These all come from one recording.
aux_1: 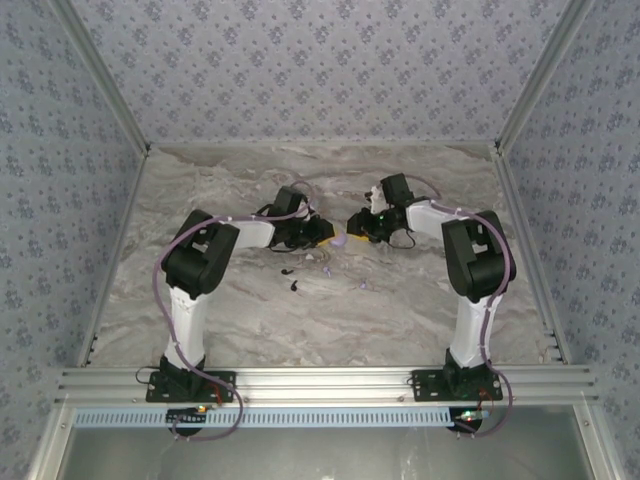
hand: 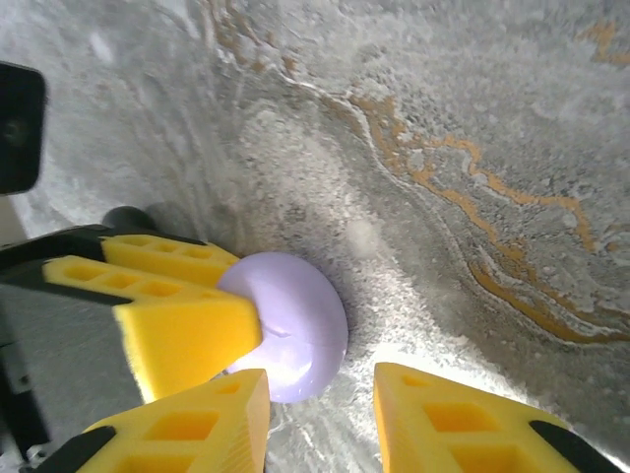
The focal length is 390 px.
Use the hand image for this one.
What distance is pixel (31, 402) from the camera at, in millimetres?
123 mm
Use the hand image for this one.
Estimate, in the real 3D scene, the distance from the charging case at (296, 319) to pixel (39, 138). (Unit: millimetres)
119 mm
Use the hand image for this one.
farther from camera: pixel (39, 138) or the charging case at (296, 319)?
pixel (39, 138)
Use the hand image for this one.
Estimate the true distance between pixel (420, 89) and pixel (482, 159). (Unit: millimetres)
23 mm
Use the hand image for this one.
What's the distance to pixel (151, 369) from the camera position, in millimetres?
108 mm
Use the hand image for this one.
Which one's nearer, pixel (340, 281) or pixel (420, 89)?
pixel (420, 89)
